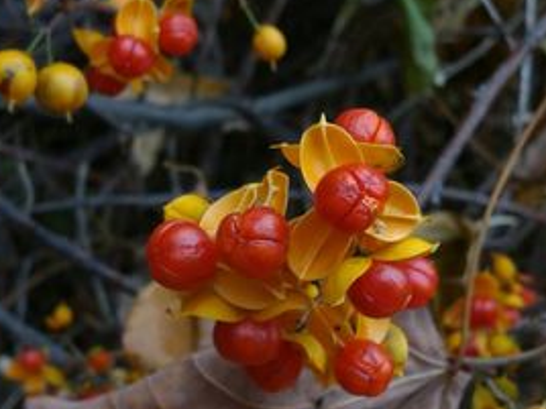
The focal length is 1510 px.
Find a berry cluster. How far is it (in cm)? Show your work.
Position in the image: (306, 261)
Edges: (186, 314), (414, 200)
Size in the image = √((414 − 186)² + (314 − 200)²) = 255 px
True size ≈ 2.6 cm
Depth = focal length × true size / size in the image = 1510 × 2.6 / 255 = 15.4 cm
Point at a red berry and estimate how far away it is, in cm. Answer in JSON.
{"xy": [351, 196], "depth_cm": 14.8}
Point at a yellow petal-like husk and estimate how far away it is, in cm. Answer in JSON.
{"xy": [324, 151], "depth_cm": 15.4}
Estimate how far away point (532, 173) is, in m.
0.279
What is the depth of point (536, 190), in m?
0.281
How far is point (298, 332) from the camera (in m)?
0.163
